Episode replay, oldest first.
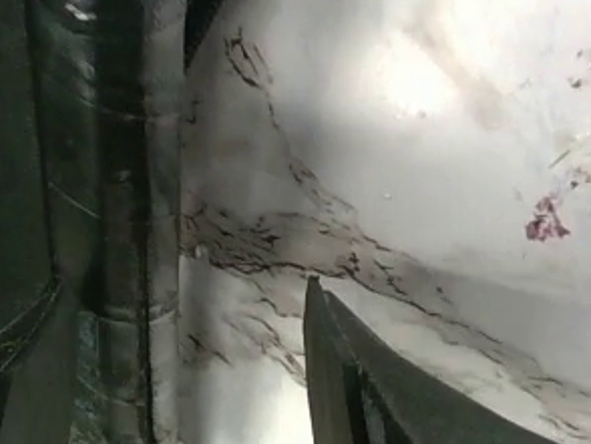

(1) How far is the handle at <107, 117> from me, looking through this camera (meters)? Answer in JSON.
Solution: {"estimate_m": 0.127}
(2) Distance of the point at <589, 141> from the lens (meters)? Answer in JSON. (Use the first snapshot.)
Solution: {"estimate_m": 0.137}
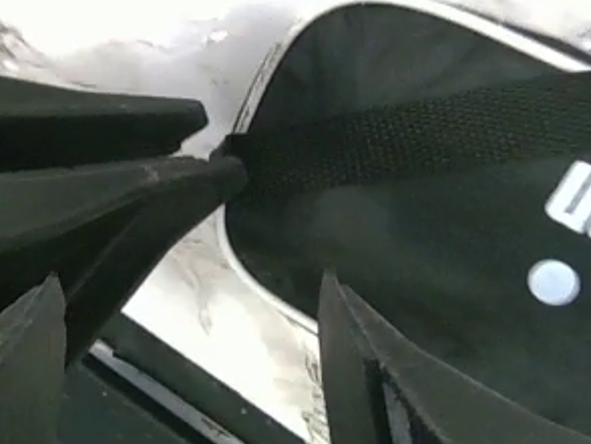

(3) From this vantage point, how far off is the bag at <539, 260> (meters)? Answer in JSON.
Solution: {"estimate_m": 0.199}
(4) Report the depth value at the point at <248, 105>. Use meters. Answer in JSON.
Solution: {"estimate_m": 0.225}
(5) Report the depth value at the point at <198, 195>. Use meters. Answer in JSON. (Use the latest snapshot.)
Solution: {"estimate_m": 0.203}
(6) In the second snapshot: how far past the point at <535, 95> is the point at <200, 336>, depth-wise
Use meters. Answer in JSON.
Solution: {"estimate_m": 0.097}
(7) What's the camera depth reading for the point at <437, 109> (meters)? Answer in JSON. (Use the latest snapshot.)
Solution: {"estimate_m": 0.202}
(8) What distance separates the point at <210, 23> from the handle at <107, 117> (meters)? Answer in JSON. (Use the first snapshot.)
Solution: {"estimate_m": 0.051}
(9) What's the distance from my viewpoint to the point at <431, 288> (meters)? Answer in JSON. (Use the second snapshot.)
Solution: {"estimate_m": 0.211}
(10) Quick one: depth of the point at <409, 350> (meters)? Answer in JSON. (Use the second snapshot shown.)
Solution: {"estimate_m": 0.112}
